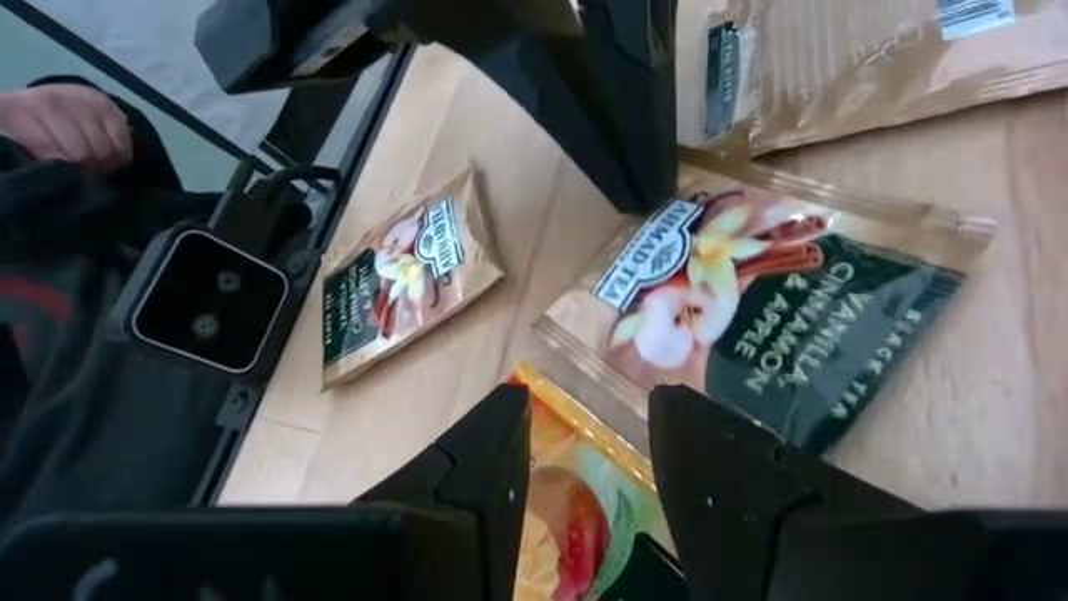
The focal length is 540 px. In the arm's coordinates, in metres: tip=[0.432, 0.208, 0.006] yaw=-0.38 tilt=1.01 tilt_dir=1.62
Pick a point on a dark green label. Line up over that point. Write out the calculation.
Dark green label: pixel (828, 324)
Going straight down, the gripper lands at: (606, 404)
Gap right in the picture ≈ 0.045 m
Gap up in the picture ≈ 0.007 m
Picture right, in the arm's axes = (cos(yaw), sin(yaw)) = (cos(-0.38), sin(-0.38)) = (0.929, -0.371)
Picture up, in the arm's axes = (-sin(yaw), cos(yaw)) = (0.371, 0.929)
Move = gap right · picture right + gap up · picture up = 0.045 · (0.929, -0.371) + 0.007 · (0.371, 0.929) = (0.044, -0.010) m
Goal = tip + move = (0.432, 0.208) + (0.044, -0.010) = (0.476, 0.198) m
Length of the move = √(0.044² + (-0.010)²) = 0.045 m
Lined up already (within 0.02 m)? 0.045 ≥ 0.02, so no
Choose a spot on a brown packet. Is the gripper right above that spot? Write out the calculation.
Brown packet: pixel (761, 299)
Going straight down, the gripper lands at: (606, 404)
Gap right in the picture ≈ 0.035 m
Gap up in the picture ≈ 0.015 m
Picture right, in the arm's axes = (cos(yaw), sin(yaw)) = (cos(-0.38), sin(-0.38)) = (0.929, -0.371)
Picture up, in the arm's axes = (-sin(yaw), cos(yaw)) = (0.371, 0.929)
Move = gap right · picture right + gap up · picture up = 0.035 · (0.929, -0.371) + 0.015 · (0.371, 0.929) = (0.038, 0.001) m
Goal = tip + move = (0.432, 0.208) + (0.038, 0.001) = (0.470, 0.209) m
Length of the move = √(0.038² + 0.001²) = 0.038 m
Lined up (within 0.02 m)? 0.038 ≥ 0.02, so no
